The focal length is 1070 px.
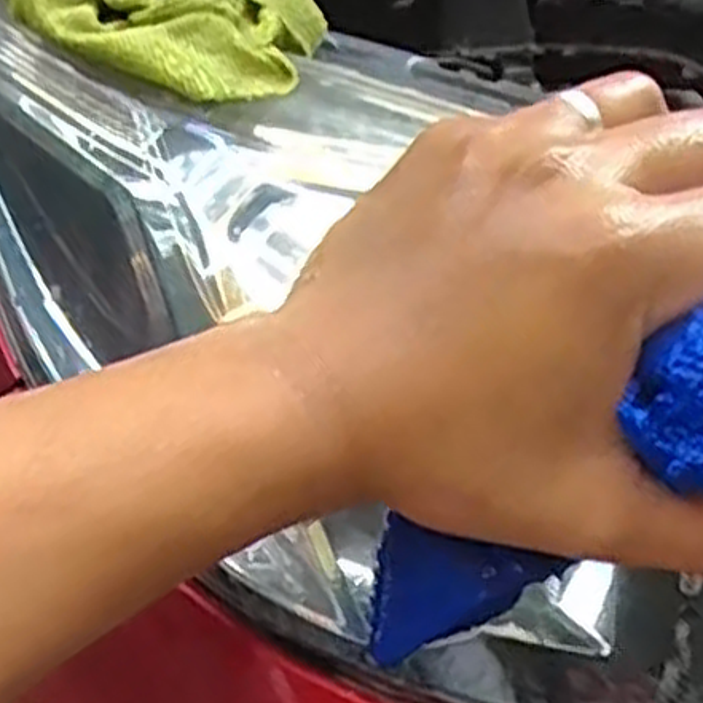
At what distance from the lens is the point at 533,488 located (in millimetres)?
260

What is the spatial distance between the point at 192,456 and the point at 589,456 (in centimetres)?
9.2

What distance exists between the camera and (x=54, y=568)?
9.05 inches

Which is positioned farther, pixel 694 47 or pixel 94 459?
pixel 694 47

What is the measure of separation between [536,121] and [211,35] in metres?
0.134

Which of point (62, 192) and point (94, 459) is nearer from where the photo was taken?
point (94, 459)

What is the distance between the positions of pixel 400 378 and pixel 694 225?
7.4cm

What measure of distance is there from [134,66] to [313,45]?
83 millimetres

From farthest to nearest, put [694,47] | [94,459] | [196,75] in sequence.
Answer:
[694,47] > [196,75] > [94,459]

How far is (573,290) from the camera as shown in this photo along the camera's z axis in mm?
243

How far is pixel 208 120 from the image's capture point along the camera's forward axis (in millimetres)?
354

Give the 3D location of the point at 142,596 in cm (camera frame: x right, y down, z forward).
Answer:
(-4.9, 5.7, 25.0)

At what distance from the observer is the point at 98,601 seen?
0.239 meters

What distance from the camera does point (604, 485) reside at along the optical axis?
25.7 cm

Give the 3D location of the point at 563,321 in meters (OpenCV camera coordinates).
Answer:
(0.047, -0.007, 0.245)

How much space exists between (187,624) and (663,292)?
0.189 metres

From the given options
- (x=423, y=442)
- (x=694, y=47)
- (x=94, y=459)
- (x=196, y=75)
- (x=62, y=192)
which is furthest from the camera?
(x=694, y=47)

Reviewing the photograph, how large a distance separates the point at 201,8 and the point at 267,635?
210mm

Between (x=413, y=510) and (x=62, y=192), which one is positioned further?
(x=62, y=192)

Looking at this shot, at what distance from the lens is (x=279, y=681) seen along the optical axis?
1.103 feet

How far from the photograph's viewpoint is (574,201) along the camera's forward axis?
0.249 metres

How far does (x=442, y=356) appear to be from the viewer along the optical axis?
0.256 metres

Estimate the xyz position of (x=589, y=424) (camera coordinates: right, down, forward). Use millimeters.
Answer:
(54, 17, 253)
